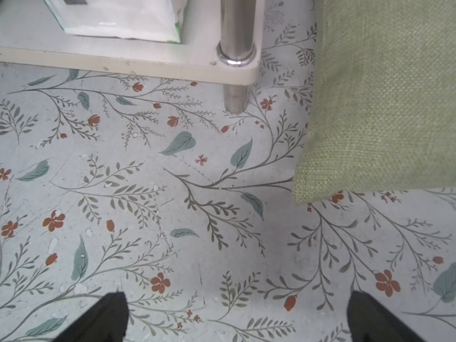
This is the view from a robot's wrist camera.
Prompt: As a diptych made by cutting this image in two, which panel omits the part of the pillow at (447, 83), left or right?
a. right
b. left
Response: b.

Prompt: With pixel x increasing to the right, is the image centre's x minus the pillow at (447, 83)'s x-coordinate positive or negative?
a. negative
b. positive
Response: a.

